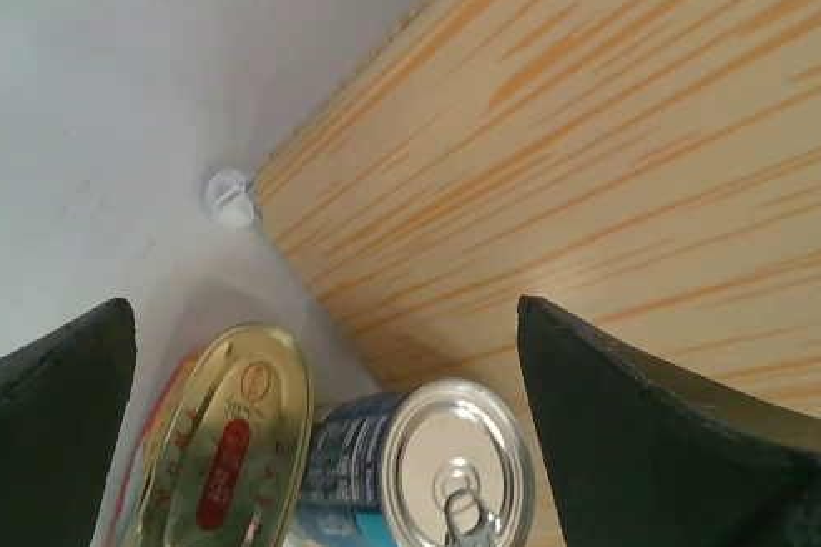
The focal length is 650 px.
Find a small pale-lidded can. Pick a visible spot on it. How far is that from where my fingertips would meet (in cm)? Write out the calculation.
Where the fingertips would meet: at (324, 314), depth ≈ 14.9 cm
Small pale-lidded can: at (419, 481), depth ≈ 27.0 cm
Forward = object depth − fingertip depth = 27.0 − 14.9 = 12.1 cm
Right of the fingertips ≈ 3.8 cm
Down from the fingertips ≈ 8.5 cm
Straight-line distance = √(forward² + right² + down²) = √(12.1² + 3.8² + 8.5²) = 15.3 cm
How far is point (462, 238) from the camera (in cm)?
28.1
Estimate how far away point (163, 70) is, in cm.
39.5
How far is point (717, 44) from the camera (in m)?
0.18
